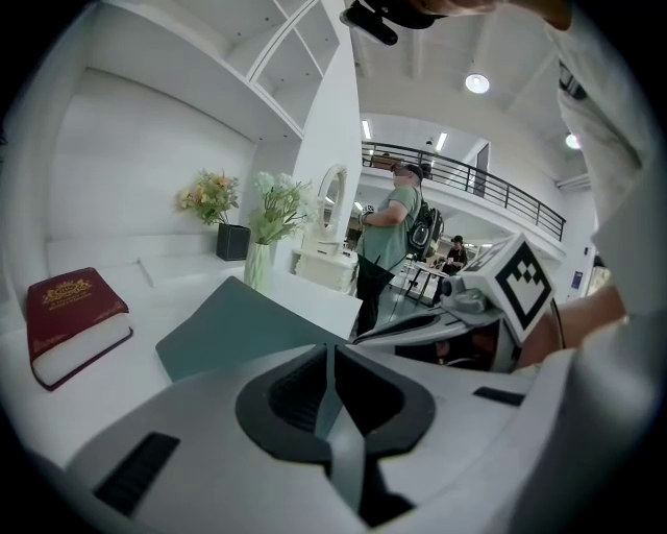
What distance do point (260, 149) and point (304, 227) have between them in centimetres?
49.6

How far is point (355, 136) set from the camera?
158.6cm

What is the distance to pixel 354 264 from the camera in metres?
1.260

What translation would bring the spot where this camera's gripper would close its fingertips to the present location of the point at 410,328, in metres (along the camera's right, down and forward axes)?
(0.083, 0.017, 0.057)

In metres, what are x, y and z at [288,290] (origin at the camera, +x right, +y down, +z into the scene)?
(-0.128, 0.067, 0.446)

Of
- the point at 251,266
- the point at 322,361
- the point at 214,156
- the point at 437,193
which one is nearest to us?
the point at 322,361

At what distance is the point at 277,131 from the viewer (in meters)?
0.453

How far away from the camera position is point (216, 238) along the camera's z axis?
0.543m

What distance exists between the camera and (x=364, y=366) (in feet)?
0.240

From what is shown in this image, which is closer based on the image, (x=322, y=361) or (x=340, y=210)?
(x=322, y=361)

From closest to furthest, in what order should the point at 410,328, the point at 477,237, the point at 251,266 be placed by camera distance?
the point at 410,328 → the point at 251,266 → the point at 477,237

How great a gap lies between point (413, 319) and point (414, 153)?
5041mm

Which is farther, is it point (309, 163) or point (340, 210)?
point (340, 210)

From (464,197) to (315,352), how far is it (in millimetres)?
4884

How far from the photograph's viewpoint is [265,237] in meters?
0.324

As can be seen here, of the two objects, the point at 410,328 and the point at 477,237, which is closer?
the point at 410,328

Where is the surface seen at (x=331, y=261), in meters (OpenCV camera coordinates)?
(-0.003, -0.044, 1.118)

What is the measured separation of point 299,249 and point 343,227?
0.996 metres

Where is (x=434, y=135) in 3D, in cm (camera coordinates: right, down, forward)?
(306.4, -399.8, 342.4)

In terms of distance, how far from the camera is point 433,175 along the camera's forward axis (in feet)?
11.218

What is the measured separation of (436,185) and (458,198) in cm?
67.8

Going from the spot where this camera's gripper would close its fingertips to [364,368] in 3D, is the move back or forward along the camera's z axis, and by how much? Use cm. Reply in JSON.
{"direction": "back", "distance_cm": 3.7}

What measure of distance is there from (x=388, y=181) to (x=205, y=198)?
4.270m

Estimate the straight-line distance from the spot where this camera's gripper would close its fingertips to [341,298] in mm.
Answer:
393

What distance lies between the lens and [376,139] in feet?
13.184

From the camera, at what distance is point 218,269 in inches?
16.59

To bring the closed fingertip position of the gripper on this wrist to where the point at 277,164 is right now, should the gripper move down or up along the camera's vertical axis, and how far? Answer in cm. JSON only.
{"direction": "up", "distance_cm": 45.8}
